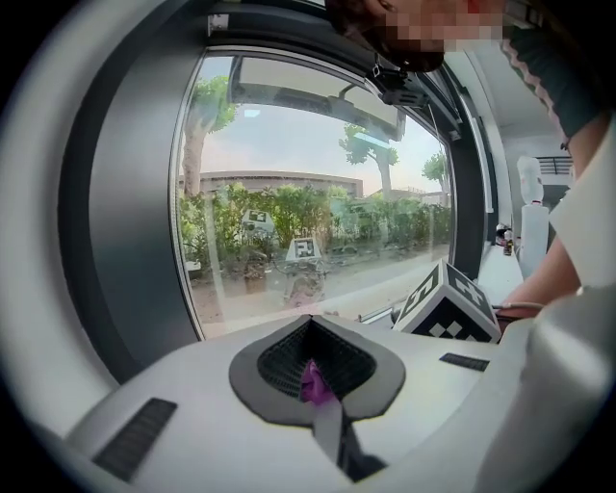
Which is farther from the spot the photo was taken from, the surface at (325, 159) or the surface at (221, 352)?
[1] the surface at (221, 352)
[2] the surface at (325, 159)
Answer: 2
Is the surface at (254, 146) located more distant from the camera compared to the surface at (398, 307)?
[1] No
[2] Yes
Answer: 2
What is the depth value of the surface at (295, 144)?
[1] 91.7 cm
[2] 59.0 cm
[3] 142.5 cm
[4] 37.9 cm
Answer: 4
